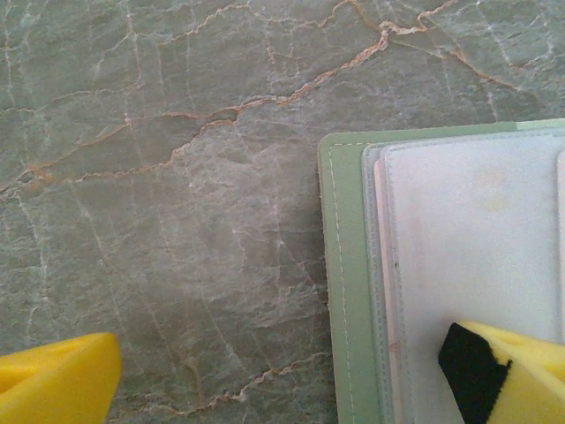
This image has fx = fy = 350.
(1) What's the 3D distance the table at column 177, row 221 to the spot at column 422, row 329, in m?
Solution: Close to 0.079 m.
(2) Would you say the table at column 177, row 221 lies more than 0.24 m from where the camera is? Answer yes or no.
Solution: No.
(3) need distance the spot at column 32, row 253 to the spot at column 506, row 135
Report lengths in m.
Solution: Roughly 0.148 m.
(4) Estimate how far from the lens the spot at column 460, row 258 is. Report lengths in m.
Solution: Depth: 0.092 m.
